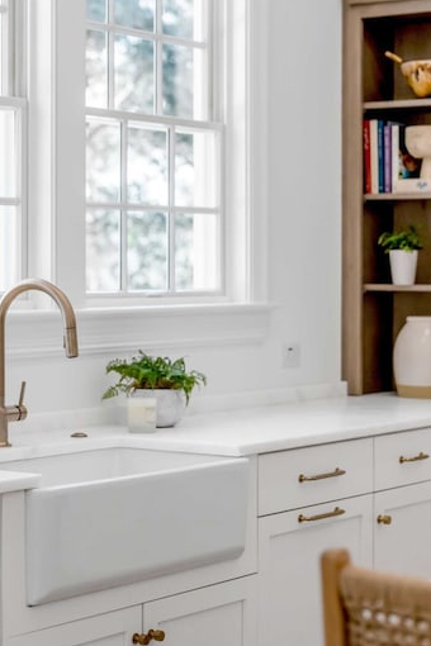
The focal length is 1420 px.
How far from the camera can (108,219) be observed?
4095 mm

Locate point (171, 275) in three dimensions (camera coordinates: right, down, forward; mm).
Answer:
(-133, -145, 4335)

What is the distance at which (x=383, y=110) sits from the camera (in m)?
5.09

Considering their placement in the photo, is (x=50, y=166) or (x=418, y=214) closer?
(x=50, y=166)

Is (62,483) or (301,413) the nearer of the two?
(62,483)

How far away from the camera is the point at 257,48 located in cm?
446

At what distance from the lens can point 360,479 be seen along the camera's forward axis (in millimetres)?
3937

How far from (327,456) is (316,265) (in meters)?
1.14

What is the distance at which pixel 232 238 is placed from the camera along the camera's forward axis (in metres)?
4.48

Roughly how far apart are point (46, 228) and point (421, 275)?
72.8 inches

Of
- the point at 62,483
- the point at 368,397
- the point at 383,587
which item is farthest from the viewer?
the point at 368,397

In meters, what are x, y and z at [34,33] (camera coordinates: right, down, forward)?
(-0.48, -0.77, 3.73)

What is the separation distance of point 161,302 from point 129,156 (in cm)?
44

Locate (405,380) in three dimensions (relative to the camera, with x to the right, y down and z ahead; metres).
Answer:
(0.64, 0.19, 4.88)

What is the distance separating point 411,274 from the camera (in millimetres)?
4918

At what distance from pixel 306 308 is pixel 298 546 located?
1.22 meters

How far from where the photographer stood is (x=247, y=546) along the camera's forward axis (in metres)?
3.50

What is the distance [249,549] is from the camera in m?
3.51

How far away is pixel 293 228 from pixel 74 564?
6.54 feet

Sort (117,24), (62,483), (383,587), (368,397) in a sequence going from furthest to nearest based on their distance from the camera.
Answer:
(368,397), (117,24), (62,483), (383,587)

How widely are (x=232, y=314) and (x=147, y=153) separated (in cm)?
56

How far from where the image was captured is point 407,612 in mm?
1388
